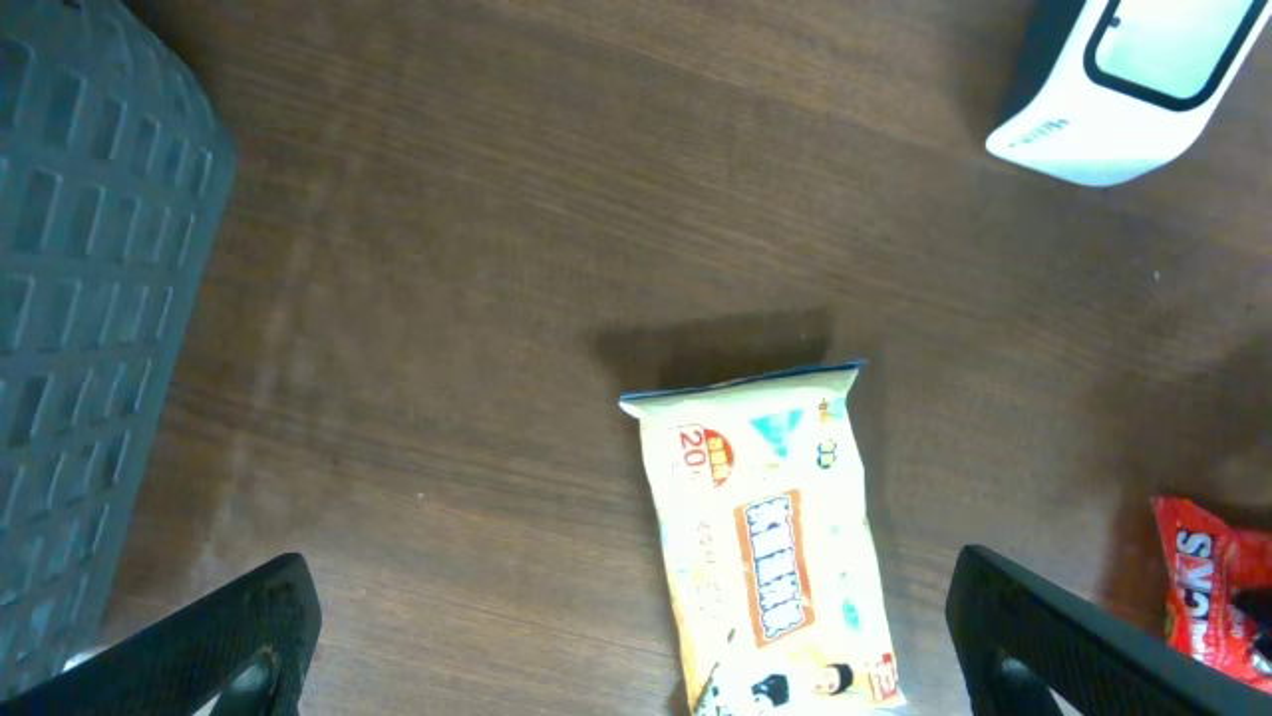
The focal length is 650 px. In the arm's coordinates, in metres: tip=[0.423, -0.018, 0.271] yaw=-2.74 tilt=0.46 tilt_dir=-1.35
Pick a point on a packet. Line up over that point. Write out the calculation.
Packet: at (748, 446)
Where the gripper would land: (592, 413)
Offset right in the image ≈ 0.082 m
Offset up in the image ≈ -0.014 m
Image right, in the arm's axes = (cos(yaw), sin(yaw)) = (cos(-2.74), sin(-2.74)) = (-0.920, -0.391)
Image up, in the arm's axes = (-sin(yaw), cos(yaw)) = (0.391, -0.920)
Move = offset right × image right + offset up × image up = 0.082 × (-0.920, -0.391) + (-0.014) × (0.391, -0.920) = (-0.081, -0.019) m
Target = tip + move = (0.423, -0.018) + (-0.081, -0.019) = (0.342, -0.037) m
Length of the move = √((-0.081)² + (-0.019)²) = 0.083 m
Lined up before the move (within 0.02 m)? 0.083 ≥ 0.02, so no
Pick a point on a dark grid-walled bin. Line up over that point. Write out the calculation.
Dark grid-walled bin: at (116, 146)
Where the gripper would land: (592, 413)
Offset right in the image ≈ -0.182 m
Offset up in the image ≈ 0.110 m
Image right, in the arm's axes = (cos(yaw), sin(yaw)) = (cos(-2.74), sin(-2.74)) = (-0.920, -0.391)
Image up, in the arm's axes = (-sin(yaw), cos(yaw)) = (0.391, -0.920)
Move = offset right × image right + offset up × image up = -0.182 × (-0.920, -0.391) + 0.110 × (0.391, -0.920) = (0.210, -0.030) m
Target = tip + move = (0.423, -0.018) + (0.210, -0.030) = (0.633, -0.048) m
Length of the move = √(0.210² + (-0.030)²) = 0.212 m
Lined up before the move (within 0.02 m)? 0.212 ≥ 0.02, so no
